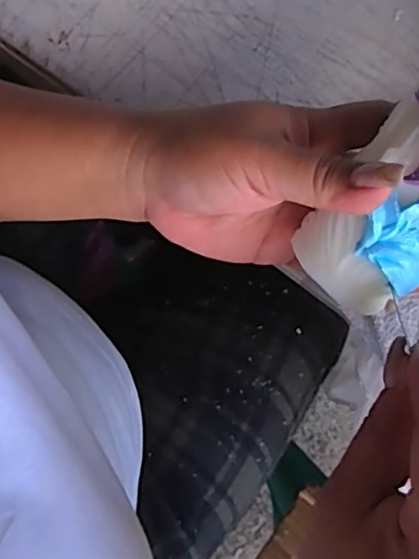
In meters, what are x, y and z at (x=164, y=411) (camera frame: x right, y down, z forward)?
(-0.032, 0.087, 0.414)

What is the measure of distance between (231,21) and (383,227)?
0.593 ft

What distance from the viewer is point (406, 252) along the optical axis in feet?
0.682

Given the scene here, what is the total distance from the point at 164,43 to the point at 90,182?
11.9cm

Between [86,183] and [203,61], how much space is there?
11.9 centimetres

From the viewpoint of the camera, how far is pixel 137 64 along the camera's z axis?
0.305 meters

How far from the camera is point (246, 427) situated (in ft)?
1.423

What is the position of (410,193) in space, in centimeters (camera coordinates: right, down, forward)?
(7.3, -3.2, 19.6)

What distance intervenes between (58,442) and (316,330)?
0.283 metres

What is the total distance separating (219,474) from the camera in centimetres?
41.8

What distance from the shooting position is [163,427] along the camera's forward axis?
1.344 feet

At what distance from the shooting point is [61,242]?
0.493 meters

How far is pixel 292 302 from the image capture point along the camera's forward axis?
1.555 ft

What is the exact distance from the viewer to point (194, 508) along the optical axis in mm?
407

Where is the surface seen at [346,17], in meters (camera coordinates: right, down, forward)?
(0.085, -0.162, 0.314)

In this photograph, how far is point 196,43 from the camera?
30.8 cm
